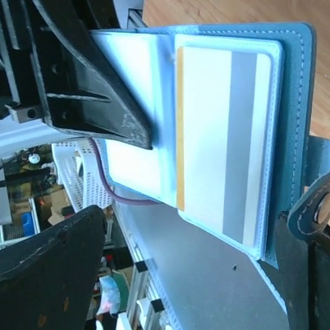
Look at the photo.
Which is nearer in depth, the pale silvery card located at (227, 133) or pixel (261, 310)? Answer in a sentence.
Depth-wise, of the pale silvery card located at (227, 133) and pixel (261, 310), the nearer is the pale silvery card located at (227, 133).
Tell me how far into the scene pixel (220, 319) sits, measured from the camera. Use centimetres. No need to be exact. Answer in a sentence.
Relative to the camera, pixel (220, 319) sits at a depth of 56 cm.
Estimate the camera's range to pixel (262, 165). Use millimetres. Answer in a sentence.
In camera coordinates, pixel (262, 165) has a depth of 143 mm.
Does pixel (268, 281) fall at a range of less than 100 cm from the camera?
yes
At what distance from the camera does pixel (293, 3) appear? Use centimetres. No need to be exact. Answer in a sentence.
Measured from the camera, pixel (293, 3) is 34 cm away.
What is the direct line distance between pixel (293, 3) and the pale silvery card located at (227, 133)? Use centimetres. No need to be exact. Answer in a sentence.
Measured in 3D, the distance from pixel (293, 3) to the pale silvery card located at (227, 133) is 25 cm.
